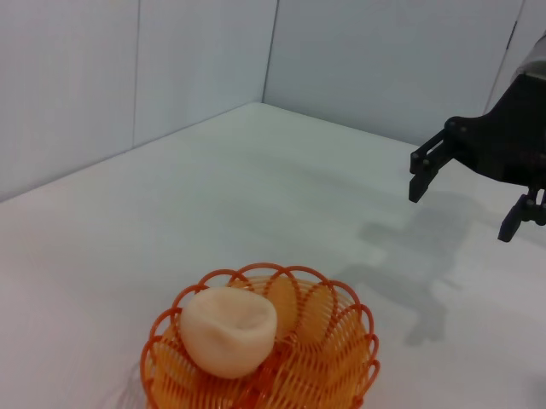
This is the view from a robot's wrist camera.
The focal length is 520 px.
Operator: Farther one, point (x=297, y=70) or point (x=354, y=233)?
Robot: Point (x=297, y=70).
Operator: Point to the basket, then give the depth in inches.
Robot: (x=341, y=359), 13 in
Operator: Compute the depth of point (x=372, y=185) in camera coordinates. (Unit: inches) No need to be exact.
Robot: 28 in.
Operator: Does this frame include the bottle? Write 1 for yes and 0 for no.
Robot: 0
